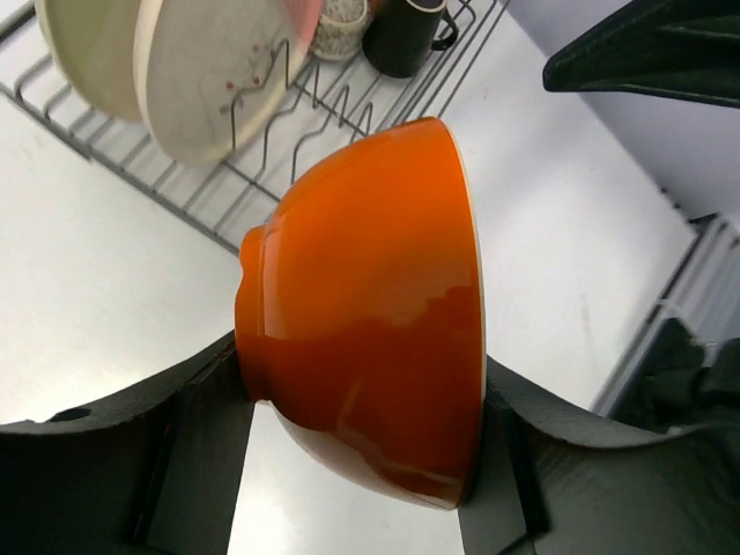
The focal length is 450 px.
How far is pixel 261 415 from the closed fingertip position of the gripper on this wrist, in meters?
0.266

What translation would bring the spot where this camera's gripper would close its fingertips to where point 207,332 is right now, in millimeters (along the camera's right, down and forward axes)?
(-130, 26, 233)

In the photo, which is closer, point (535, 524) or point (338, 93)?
point (535, 524)

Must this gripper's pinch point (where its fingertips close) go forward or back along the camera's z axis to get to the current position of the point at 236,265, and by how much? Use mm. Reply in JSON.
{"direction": "forward", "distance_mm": 251}

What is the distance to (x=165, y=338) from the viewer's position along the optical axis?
0.371 metres

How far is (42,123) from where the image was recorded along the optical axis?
37.0cm

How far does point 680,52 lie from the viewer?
0.147 meters

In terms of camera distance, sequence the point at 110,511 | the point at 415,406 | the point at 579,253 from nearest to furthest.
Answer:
the point at 110,511 < the point at 415,406 < the point at 579,253

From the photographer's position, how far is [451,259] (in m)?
0.089

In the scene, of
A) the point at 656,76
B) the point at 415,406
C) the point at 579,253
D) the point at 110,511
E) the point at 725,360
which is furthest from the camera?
the point at 579,253

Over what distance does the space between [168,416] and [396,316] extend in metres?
0.046

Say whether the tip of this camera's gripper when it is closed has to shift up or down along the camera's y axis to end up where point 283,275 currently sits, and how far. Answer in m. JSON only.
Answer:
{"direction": "up", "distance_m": 0.019}

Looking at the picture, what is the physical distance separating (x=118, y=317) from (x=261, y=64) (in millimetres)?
238

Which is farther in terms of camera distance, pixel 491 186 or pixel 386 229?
pixel 491 186

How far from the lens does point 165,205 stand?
1.276 ft

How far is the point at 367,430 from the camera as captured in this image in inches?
3.72

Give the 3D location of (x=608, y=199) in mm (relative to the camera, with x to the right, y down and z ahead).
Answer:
(305, -103, 570)

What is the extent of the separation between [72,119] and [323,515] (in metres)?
0.398

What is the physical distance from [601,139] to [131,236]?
0.568 meters

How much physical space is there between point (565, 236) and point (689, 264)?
206 mm

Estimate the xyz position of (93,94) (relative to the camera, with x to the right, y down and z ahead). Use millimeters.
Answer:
(-187, -126, 304)

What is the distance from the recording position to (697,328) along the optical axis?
57.5 cm

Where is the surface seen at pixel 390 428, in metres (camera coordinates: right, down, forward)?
(0.004, 0.030, 0.093)

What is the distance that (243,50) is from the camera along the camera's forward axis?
340 millimetres

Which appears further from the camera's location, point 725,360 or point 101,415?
point 725,360

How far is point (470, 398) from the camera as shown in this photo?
90 millimetres

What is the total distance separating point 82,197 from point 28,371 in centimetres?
14.3
